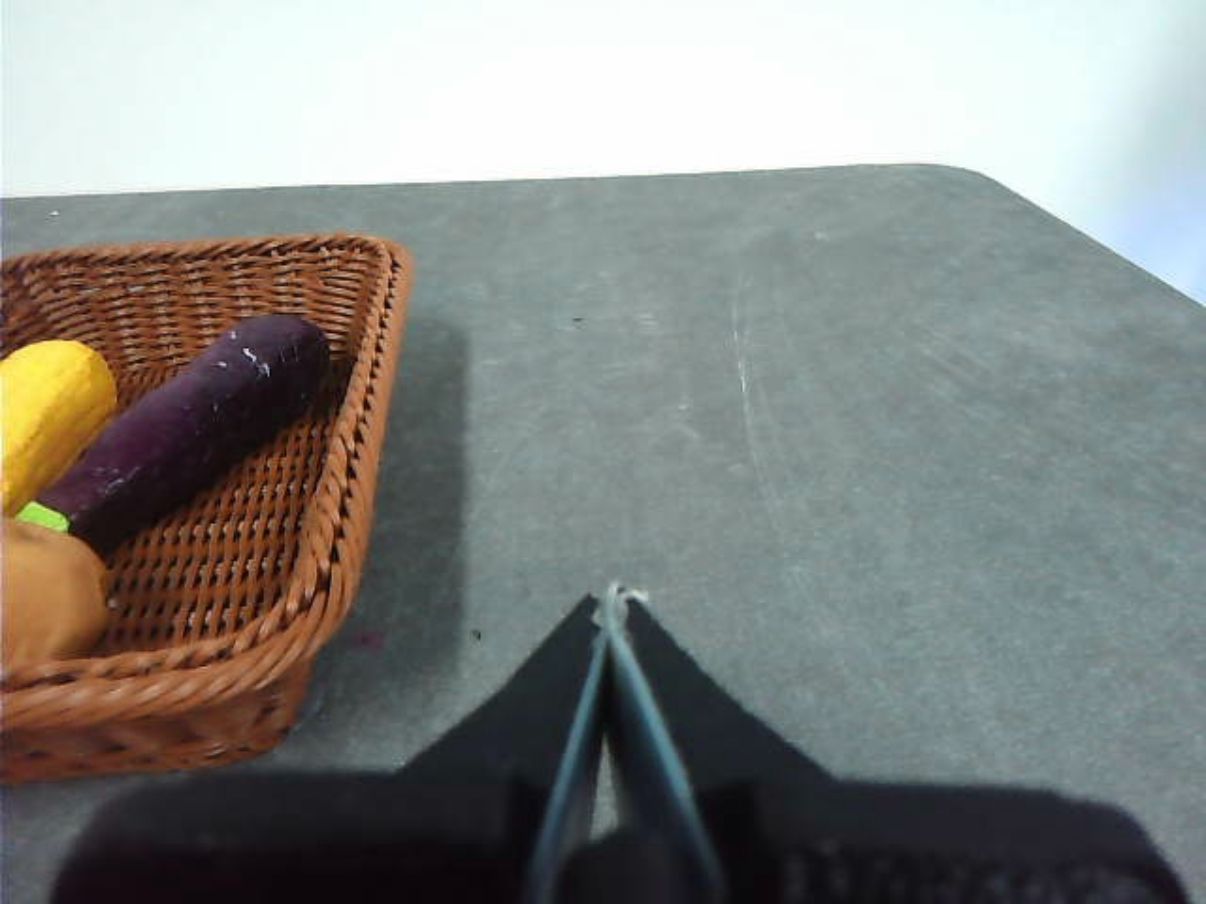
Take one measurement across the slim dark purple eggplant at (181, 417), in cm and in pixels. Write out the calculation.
Actual size ≈ 3.8 cm
Opposite edges: (159, 388), (223, 471)
Size in the image = √((223 - 159)² + (471 - 388)²) = 105 px
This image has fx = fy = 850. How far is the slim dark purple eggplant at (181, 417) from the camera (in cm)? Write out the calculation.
Depth = focal length × actual size / size in the image = 850 × 3.8 / 105 = 30.8 cm
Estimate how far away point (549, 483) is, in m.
0.363
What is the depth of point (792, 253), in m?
0.586
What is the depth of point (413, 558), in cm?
32.2
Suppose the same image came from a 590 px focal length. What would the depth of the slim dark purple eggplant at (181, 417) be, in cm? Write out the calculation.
Depth = focal length × actual size / size in the image = 590 × 3.8 / 105 = 21.4 cm
